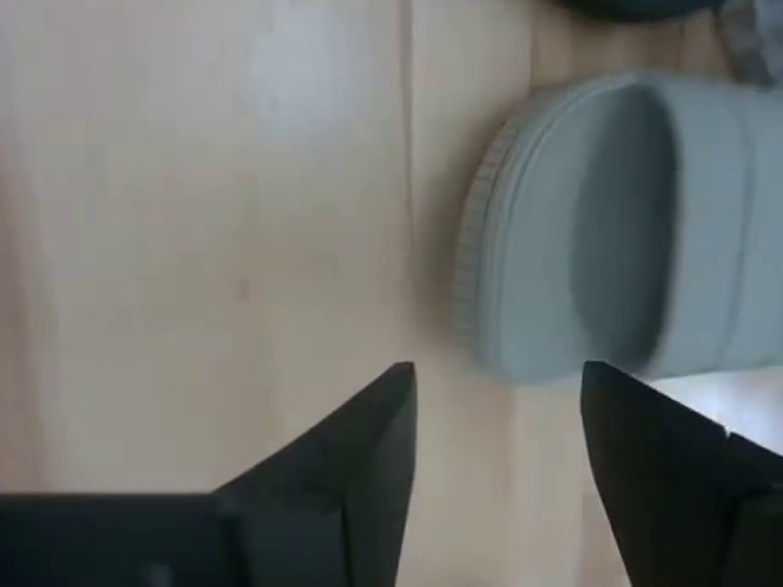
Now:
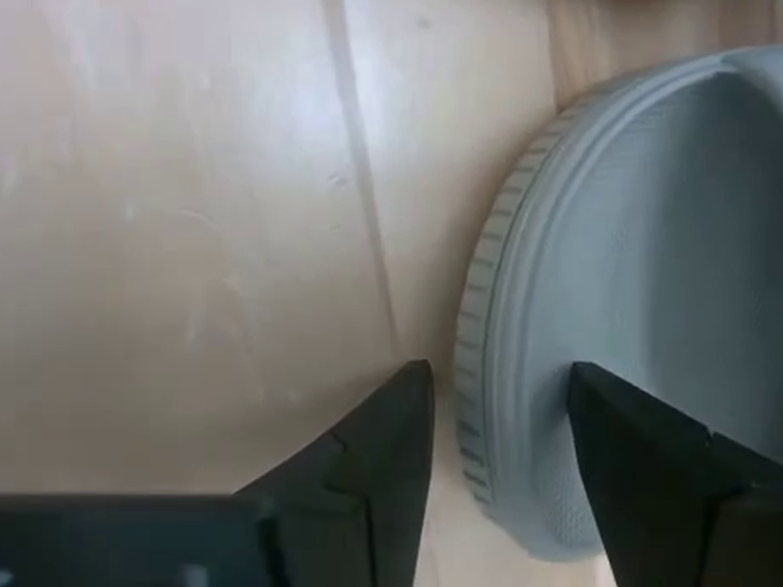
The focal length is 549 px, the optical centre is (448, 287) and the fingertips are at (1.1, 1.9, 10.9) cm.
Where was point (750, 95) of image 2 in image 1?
[650, 102]
